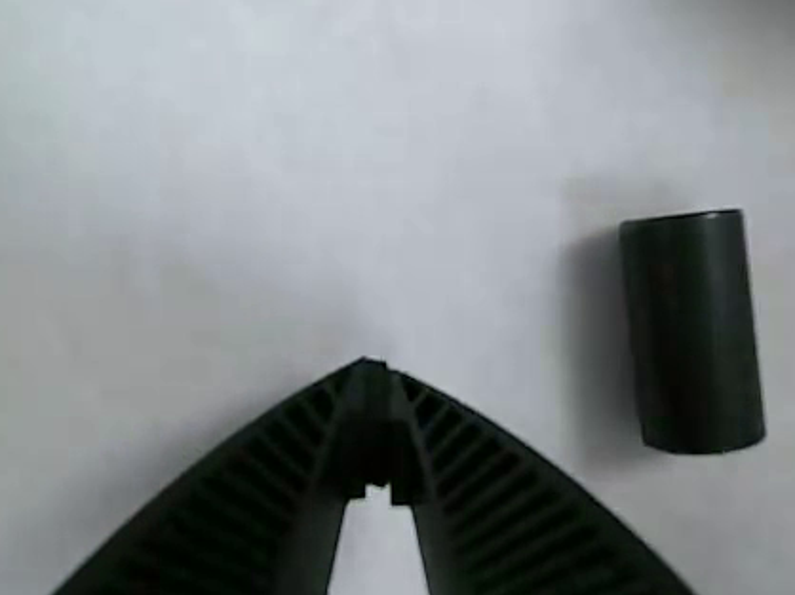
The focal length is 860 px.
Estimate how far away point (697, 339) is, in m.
0.125
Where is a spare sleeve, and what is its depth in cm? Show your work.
Position in the image: (693, 333)
Opposite edges: (679, 216), (705, 454)
Apparent span = sqrt((705 - 679)**2 + (454 - 216)**2) = 239 px
True span ~ 3.5 cm
Distance = focal length * true span / apparent span = 860 * 3.5 / 239 = 12.6 cm
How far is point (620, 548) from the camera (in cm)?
9.1
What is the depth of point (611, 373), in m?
0.139
